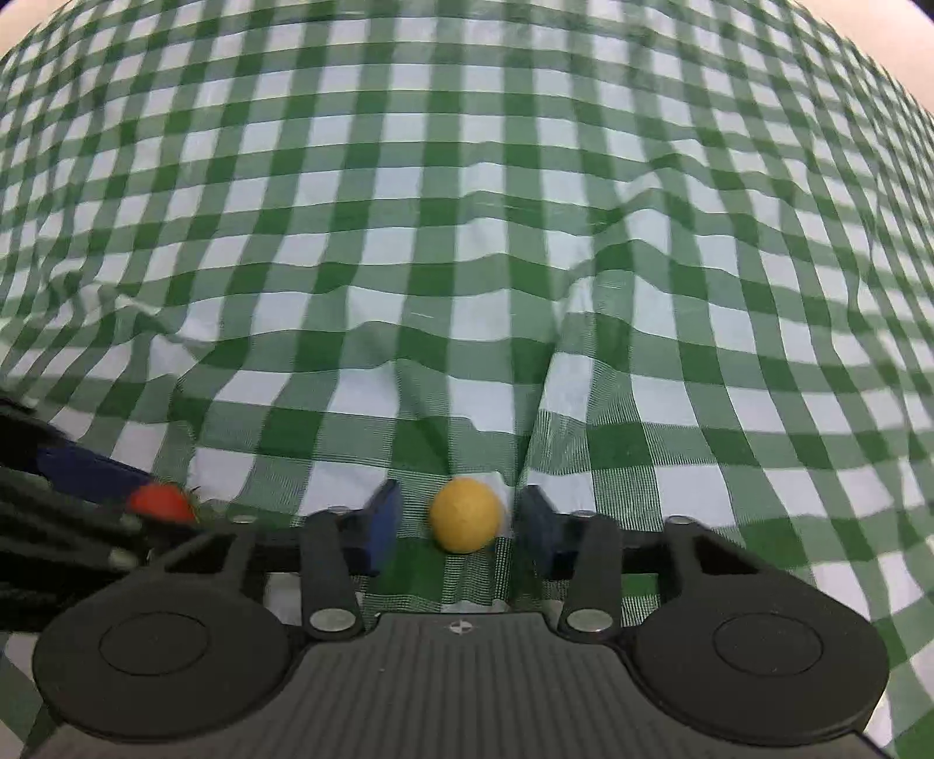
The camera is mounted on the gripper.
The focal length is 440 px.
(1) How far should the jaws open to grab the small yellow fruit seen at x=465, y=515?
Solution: 26mm
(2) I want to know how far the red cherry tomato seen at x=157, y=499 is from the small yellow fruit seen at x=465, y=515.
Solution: 112mm
